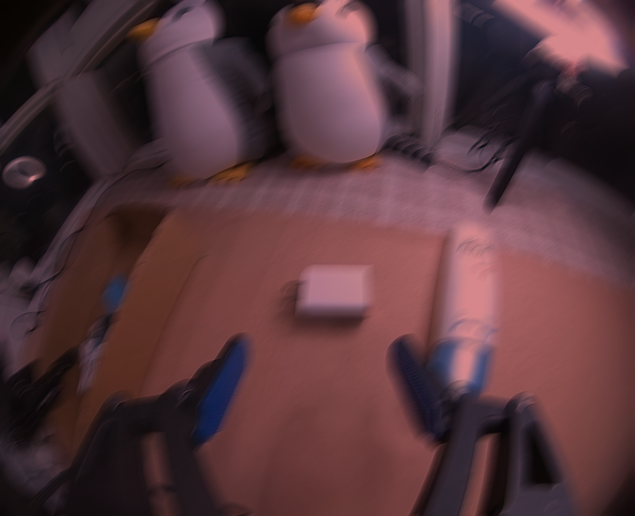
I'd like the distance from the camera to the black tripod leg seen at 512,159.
17.3 cm.

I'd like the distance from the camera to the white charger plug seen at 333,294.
16.9 cm.

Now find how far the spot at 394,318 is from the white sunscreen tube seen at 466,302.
5.6 cm.

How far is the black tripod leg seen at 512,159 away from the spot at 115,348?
40.2 cm.

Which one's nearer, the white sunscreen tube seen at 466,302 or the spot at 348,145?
The white sunscreen tube seen at 466,302.

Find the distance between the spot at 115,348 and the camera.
13.5 cm.

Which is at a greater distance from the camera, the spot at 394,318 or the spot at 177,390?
The spot at 394,318.

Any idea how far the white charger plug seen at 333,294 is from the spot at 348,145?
16.6 cm.

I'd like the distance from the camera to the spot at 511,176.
18.3 cm.

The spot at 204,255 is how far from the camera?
23.6 cm.

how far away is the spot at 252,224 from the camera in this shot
24.7 cm.

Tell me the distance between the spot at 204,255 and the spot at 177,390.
19.3 cm.

